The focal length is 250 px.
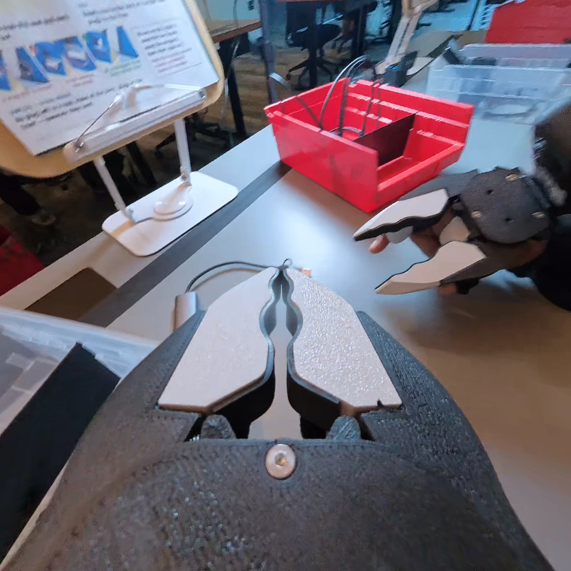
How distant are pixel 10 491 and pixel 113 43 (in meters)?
0.47

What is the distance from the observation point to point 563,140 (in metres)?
0.15

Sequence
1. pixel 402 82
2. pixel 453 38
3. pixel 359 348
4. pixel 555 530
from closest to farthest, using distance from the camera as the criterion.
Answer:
pixel 359 348 → pixel 555 530 → pixel 402 82 → pixel 453 38

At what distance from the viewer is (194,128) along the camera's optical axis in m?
2.21

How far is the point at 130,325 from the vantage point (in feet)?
1.07

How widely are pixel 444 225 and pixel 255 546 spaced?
0.30m

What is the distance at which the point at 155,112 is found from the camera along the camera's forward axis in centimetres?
33.7

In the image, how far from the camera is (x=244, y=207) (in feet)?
1.53

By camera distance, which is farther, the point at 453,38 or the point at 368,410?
the point at 453,38

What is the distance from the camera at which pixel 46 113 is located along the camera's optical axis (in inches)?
11.02

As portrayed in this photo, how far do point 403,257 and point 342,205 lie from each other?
0.15 metres

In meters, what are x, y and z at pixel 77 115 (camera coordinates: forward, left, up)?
(0.297, 0.245, 0.200)

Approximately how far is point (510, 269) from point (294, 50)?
17.834 ft

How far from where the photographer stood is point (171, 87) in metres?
0.35

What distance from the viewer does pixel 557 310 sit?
0.29m

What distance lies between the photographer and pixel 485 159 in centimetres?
49.5

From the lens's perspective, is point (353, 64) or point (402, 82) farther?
point (402, 82)

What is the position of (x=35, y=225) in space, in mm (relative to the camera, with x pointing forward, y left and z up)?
(1747, 1742, 414)

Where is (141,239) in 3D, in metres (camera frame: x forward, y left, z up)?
(0.430, 0.246, 0.078)

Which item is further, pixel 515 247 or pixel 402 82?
pixel 402 82

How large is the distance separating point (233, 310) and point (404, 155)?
56.5cm

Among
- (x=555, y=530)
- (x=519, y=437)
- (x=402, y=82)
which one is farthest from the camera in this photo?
(x=402, y=82)

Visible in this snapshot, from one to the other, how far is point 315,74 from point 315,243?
352.9 centimetres
